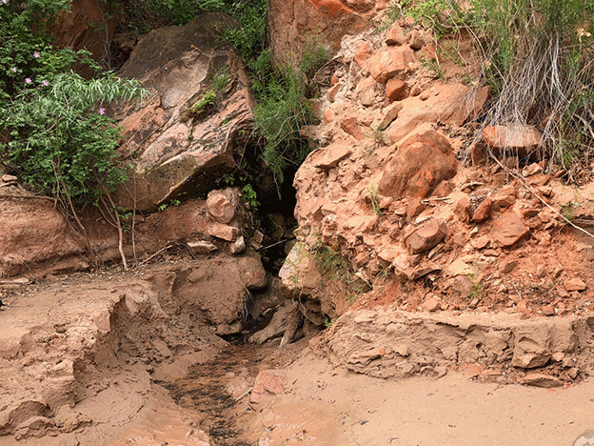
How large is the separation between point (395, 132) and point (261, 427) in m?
2.66

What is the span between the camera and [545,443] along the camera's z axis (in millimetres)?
3045

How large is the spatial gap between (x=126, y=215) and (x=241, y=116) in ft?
6.10

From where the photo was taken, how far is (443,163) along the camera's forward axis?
465cm

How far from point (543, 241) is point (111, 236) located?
199 inches

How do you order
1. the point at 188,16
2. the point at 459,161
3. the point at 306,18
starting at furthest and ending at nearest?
the point at 188,16
the point at 306,18
the point at 459,161

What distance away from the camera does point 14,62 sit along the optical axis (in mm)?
6744

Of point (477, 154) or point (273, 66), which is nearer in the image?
point (477, 154)

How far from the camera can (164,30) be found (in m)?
8.19

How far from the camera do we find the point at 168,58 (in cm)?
781

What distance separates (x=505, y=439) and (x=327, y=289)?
8.27 ft

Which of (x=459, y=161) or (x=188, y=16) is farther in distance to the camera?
(x=188, y=16)

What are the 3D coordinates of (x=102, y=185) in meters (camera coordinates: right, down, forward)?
(-2.32, -0.45, 7.02)

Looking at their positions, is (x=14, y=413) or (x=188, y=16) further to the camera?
(x=188, y=16)

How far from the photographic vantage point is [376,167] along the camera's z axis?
520cm

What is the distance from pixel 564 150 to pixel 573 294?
42.6 inches

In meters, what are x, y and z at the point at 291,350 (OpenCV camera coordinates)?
(-0.05, 1.28, 6.00)

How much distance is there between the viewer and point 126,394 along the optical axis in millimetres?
4822

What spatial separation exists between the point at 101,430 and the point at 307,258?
7.60 ft

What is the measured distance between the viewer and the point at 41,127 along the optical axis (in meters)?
6.39

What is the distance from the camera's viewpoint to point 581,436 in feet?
9.85

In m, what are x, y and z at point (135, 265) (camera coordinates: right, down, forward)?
(-1.94, 0.51, 7.13)

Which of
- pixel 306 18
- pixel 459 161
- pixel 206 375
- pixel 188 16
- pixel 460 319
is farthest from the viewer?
pixel 188 16
